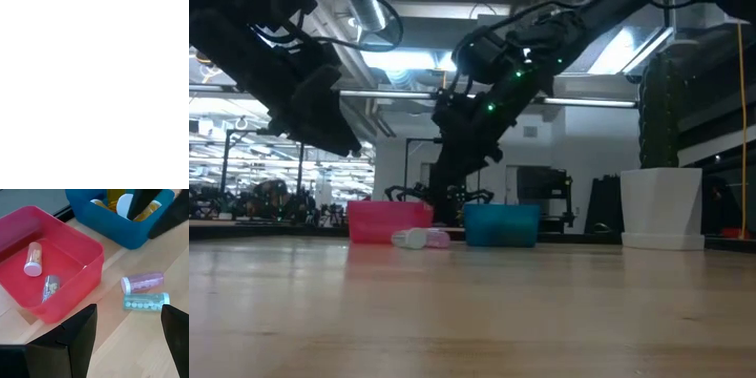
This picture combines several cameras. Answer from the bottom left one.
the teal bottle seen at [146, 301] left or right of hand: right
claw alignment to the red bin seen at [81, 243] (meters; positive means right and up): (-0.061, 0.026)
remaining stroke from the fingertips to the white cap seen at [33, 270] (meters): 0.172
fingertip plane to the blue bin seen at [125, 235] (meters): 0.221
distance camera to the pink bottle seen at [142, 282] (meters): 0.257
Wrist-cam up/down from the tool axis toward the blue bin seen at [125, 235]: up
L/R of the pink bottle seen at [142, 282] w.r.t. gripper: right
